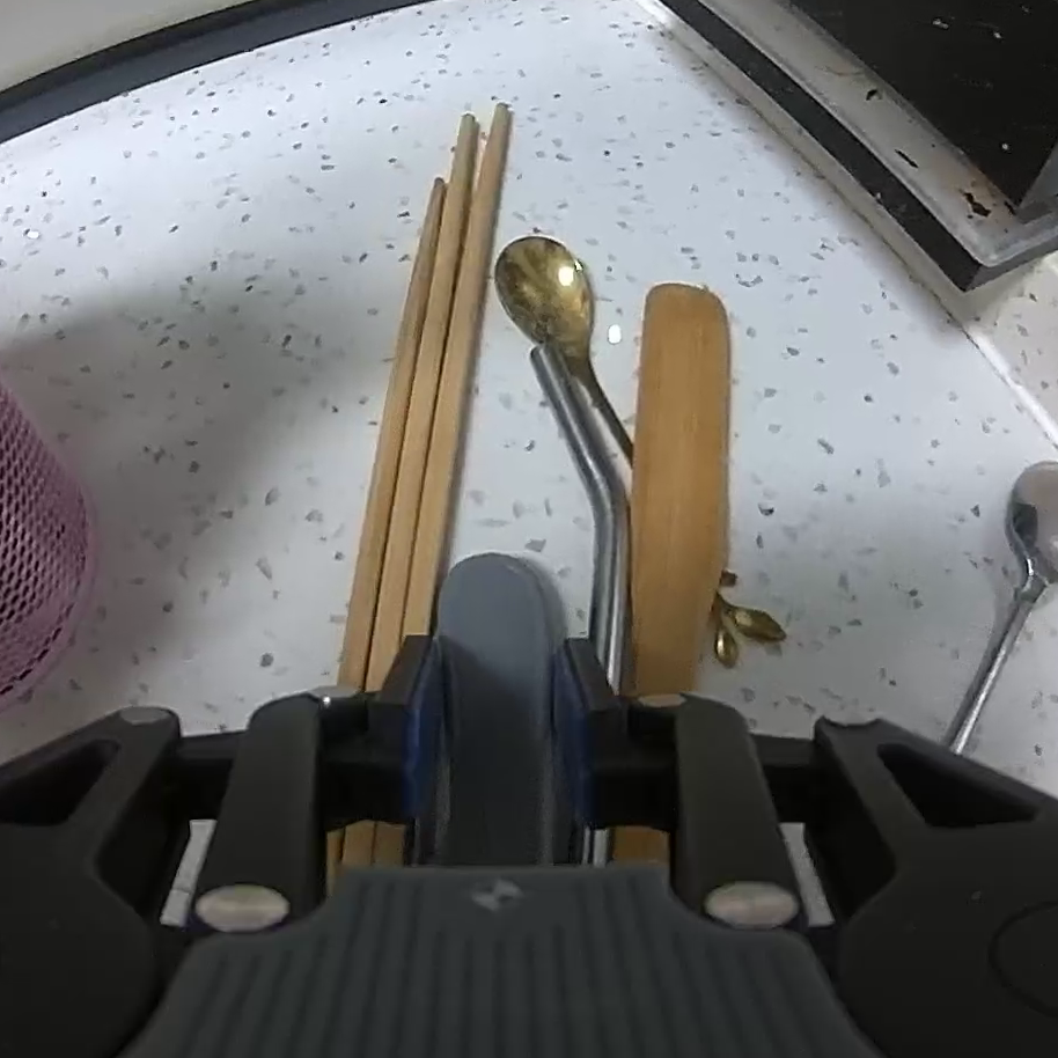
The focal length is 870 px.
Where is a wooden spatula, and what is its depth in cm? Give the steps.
Pixel: (676, 500)
Edge pixels: (632, 489), (727, 490)
Size in pixels = √((727 - 632)² + (490 - 489)²) = 95 px
Actual size ≈ 2.4 cm
Depth = focal length × actual size / size in pixels = 870 × 2.4 / 95 = 22.0 cm
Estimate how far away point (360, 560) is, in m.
0.198
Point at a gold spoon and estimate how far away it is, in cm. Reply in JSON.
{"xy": [542, 286], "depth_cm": 23.6}
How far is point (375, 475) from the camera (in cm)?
20.8
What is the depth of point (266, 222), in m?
0.251
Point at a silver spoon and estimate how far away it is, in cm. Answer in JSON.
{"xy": [1049, 511], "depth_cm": 21.2}
